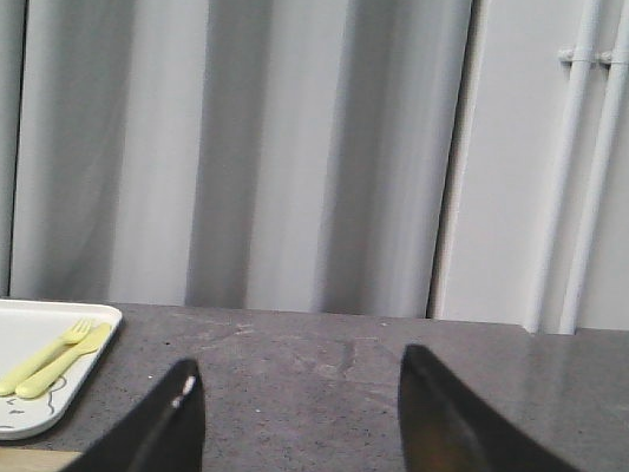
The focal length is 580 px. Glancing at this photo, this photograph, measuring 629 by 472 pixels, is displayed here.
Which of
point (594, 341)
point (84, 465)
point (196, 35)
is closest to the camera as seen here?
point (84, 465)

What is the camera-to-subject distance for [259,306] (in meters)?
0.807

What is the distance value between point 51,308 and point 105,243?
0.455 ft

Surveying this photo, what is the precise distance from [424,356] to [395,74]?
0.681m

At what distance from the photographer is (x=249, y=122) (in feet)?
2.482

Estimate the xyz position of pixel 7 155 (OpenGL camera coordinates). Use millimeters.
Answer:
(-372, 98, -698)

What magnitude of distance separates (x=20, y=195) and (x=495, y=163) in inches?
23.34

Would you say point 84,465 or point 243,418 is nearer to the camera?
point 84,465

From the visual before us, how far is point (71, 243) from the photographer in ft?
2.515

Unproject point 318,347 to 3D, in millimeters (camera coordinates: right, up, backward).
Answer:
(4, -128, -665)

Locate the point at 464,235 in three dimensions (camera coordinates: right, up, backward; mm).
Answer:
(195, 1, -766)

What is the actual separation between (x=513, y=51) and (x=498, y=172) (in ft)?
0.482

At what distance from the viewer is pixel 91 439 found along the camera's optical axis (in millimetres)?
457

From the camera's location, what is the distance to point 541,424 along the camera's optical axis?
1.805 ft

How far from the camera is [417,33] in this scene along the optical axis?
28.67 inches

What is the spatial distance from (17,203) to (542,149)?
25.93 inches

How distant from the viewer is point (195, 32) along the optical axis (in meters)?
0.693

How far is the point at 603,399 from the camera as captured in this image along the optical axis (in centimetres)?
61.0

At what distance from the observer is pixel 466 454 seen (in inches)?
3.01

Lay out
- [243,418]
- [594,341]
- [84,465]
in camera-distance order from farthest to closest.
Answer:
1. [594,341]
2. [243,418]
3. [84,465]

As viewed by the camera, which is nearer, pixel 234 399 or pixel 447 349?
pixel 234 399

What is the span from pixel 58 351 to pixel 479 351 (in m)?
0.469

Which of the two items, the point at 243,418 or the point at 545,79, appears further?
the point at 545,79
